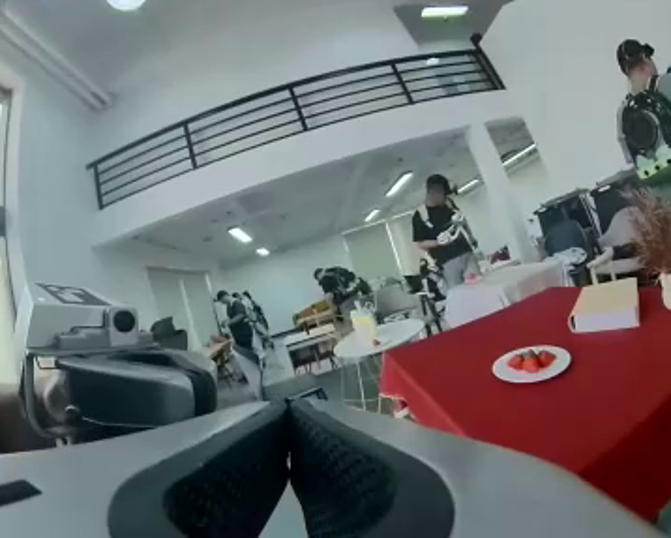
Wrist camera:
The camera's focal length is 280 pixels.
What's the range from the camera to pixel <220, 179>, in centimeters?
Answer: ~302.2 cm
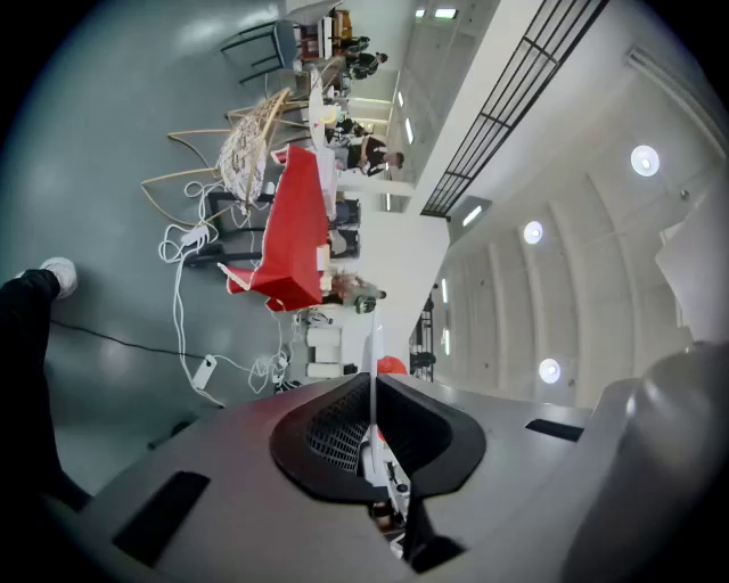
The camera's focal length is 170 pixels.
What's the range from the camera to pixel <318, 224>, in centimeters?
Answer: ~104.5 cm
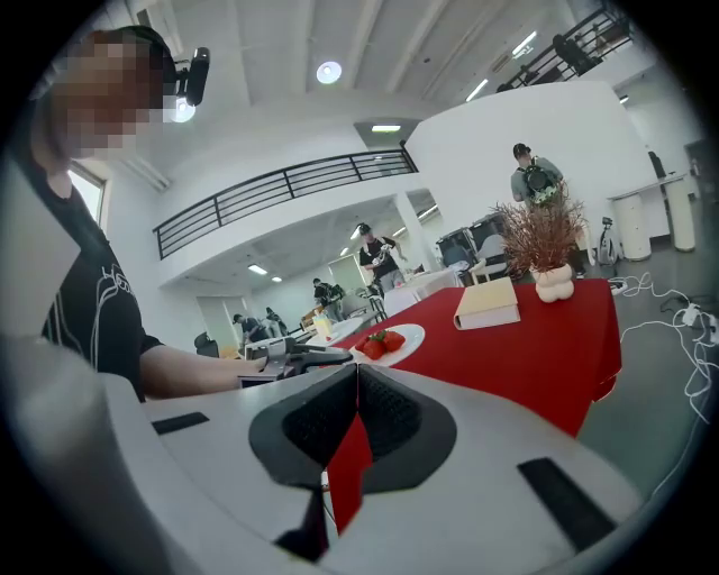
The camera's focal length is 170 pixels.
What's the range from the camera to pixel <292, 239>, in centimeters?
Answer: ~395.8 cm
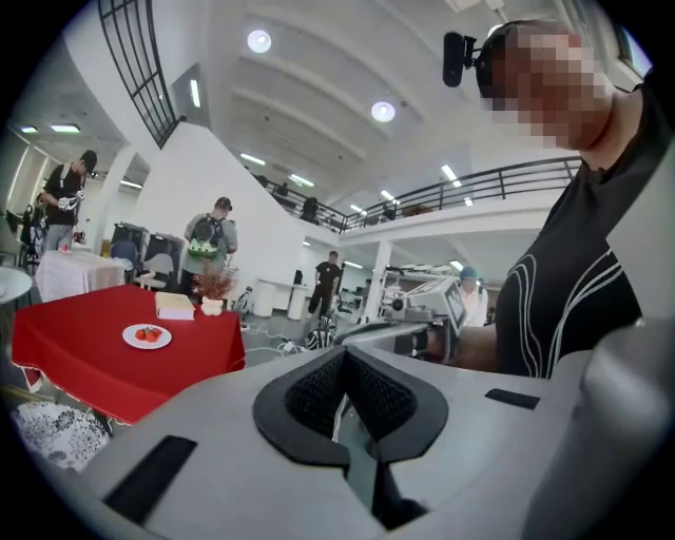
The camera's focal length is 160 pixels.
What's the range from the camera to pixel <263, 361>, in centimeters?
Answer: ~149.7 cm
